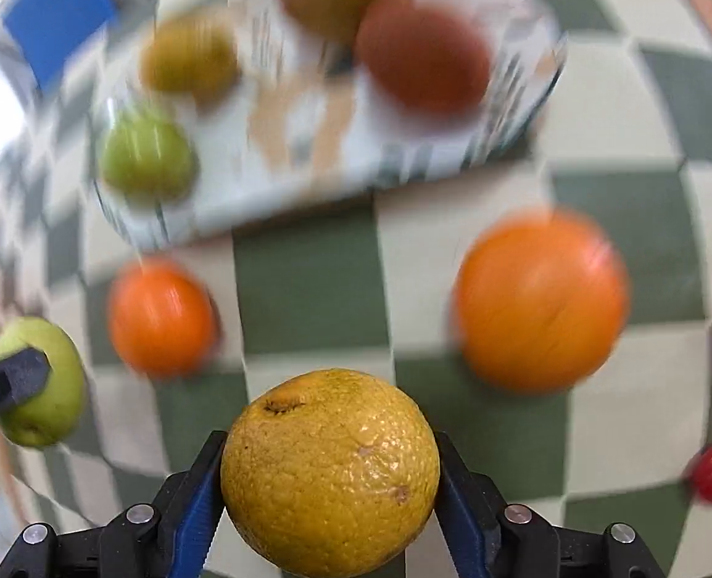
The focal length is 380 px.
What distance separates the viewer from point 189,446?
205 millimetres

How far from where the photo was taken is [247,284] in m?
0.196

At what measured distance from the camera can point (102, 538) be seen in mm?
52

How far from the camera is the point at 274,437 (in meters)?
0.077

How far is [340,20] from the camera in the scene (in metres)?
0.135

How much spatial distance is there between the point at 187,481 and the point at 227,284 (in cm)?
13.4

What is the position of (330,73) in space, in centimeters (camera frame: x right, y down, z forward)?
(-1.1, -11.6, 17.9)

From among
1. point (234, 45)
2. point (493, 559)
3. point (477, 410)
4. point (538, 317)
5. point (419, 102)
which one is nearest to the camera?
point (493, 559)

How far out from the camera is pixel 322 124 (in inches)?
7.00

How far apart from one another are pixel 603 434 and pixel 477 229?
0.355ft

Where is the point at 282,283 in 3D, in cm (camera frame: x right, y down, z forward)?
(-3.6, -0.3, 18.9)

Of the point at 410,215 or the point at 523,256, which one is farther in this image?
the point at 410,215

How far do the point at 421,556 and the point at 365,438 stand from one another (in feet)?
0.441

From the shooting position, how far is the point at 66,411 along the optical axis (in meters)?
0.136

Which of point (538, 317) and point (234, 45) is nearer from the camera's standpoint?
point (538, 317)

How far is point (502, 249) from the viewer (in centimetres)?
11.7

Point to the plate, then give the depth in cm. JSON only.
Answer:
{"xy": [331, 181], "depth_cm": 16.1}
